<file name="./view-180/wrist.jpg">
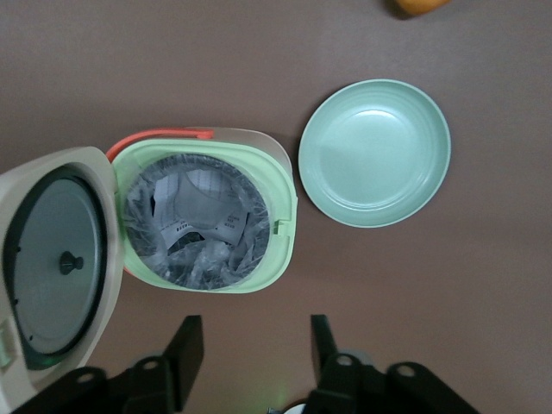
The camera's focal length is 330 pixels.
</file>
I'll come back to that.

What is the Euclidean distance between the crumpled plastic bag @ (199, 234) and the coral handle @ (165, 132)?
From the crumpled plastic bag @ (199, 234) to the coral handle @ (165, 132) it is 10.8cm.
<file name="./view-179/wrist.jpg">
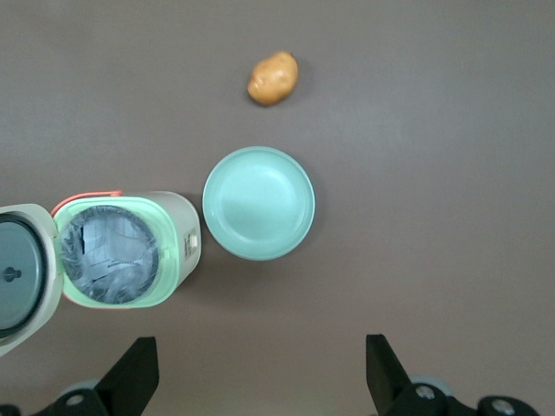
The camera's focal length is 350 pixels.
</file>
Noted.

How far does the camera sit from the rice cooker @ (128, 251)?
Seen from the camera, the rice cooker @ (128, 251) lies at a depth of 50.9cm.
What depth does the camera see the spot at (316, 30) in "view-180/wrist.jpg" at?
Measured from the camera, the spot at (316, 30) in "view-180/wrist.jpg" is 41.2cm away.
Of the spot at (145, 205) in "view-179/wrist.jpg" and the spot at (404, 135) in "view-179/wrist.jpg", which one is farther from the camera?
Of the pair the spot at (404, 135) in "view-179/wrist.jpg" and the spot at (145, 205) in "view-179/wrist.jpg", the one farther out is the spot at (404, 135) in "view-179/wrist.jpg".
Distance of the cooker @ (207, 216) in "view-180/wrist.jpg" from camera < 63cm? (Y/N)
Y
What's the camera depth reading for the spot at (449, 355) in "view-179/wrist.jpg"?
Seen from the camera, the spot at (449, 355) in "view-179/wrist.jpg" lies at a depth of 65.6cm.
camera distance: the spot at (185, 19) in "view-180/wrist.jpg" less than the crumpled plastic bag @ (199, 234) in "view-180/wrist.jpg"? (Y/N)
N
